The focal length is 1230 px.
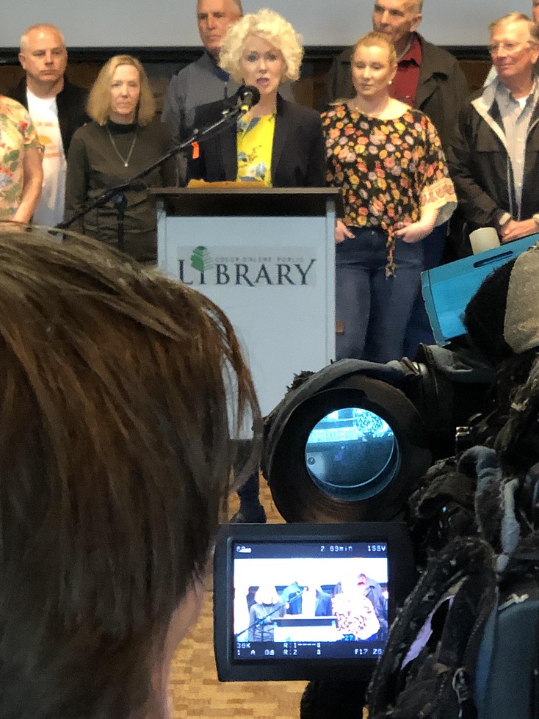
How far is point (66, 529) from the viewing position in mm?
375

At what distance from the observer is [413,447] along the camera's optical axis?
0.94m

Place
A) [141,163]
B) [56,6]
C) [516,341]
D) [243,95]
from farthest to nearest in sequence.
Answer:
1. [56,6]
2. [141,163]
3. [243,95]
4. [516,341]

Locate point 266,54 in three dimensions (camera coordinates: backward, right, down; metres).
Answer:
(-3.77, -0.01, -0.94)

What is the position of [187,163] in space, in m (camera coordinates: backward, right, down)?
(-3.68, -0.25, -0.59)

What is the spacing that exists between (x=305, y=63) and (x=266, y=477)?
5.29 meters

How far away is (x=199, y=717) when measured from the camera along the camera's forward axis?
220 centimetres

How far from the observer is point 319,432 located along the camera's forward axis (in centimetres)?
94

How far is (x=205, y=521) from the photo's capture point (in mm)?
441

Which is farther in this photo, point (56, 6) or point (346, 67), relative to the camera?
point (56, 6)

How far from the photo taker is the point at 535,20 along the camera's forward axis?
4529 millimetres

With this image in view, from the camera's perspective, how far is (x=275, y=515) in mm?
3221

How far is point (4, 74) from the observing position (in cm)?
667

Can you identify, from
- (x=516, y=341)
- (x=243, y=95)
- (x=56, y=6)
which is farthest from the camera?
(x=56, y=6)

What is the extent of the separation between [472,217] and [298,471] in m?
3.15

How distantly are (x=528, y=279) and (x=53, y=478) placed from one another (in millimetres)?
545

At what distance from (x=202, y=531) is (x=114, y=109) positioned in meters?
3.78

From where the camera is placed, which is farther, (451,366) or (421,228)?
(421,228)

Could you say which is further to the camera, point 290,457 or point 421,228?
point 421,228

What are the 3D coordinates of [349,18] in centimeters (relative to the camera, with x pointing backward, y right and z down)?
(-567, 37, -159)

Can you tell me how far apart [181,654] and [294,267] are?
1.20m

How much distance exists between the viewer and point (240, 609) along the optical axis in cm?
89

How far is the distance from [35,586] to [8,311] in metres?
0.09
